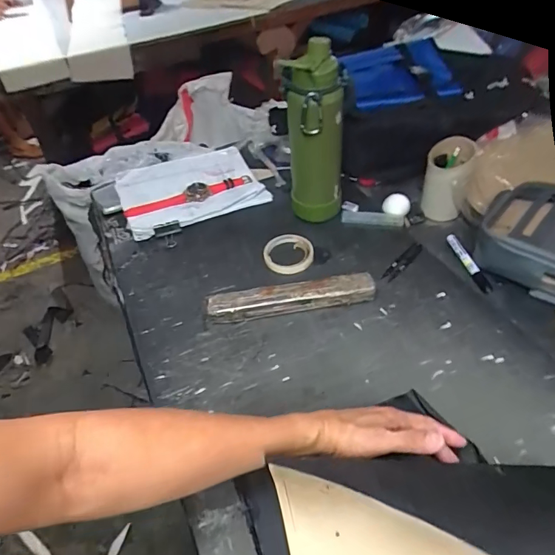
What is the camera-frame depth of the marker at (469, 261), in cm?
72.5
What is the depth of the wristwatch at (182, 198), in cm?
88.6
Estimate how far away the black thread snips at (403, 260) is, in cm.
71.6
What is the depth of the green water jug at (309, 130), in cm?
73.4
